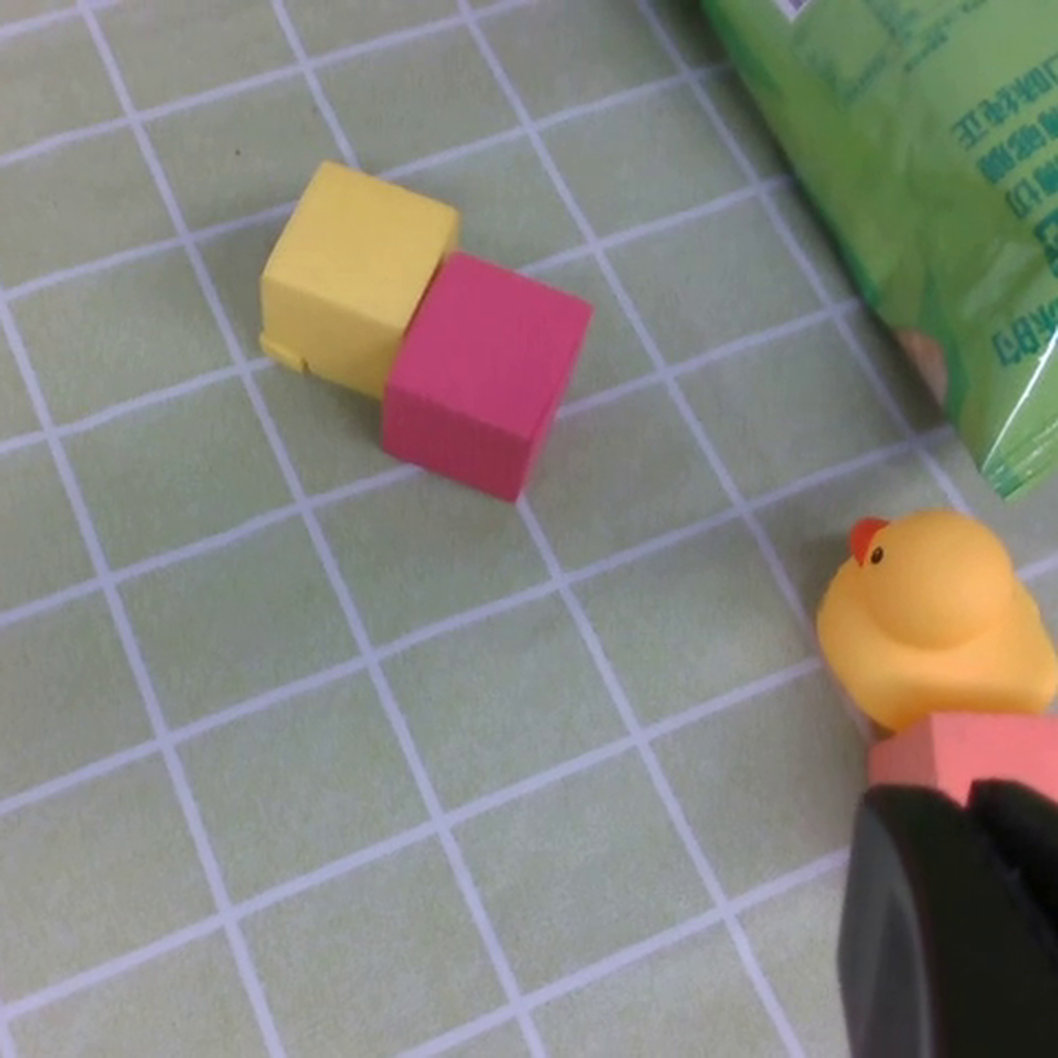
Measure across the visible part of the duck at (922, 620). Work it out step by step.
True span: about 4.7 cm
Opposite edges: (819, 637), (1035, 602)
Span in the image = sqrt((1035 - 819)^2 + (637 - 602)^2) = 219 px
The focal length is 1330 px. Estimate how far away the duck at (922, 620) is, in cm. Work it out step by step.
Depth = focal length * true span / span in the image = 1330 * 4.7 / 219 = 28.5 cm
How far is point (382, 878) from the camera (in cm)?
29.0
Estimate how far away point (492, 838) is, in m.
0.29
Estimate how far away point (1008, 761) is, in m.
0.27
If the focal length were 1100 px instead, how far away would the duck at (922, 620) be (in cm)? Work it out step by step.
Depth = focal length * true span / span in the image = 1100 * 4.7 / 219 = 23.6 cm
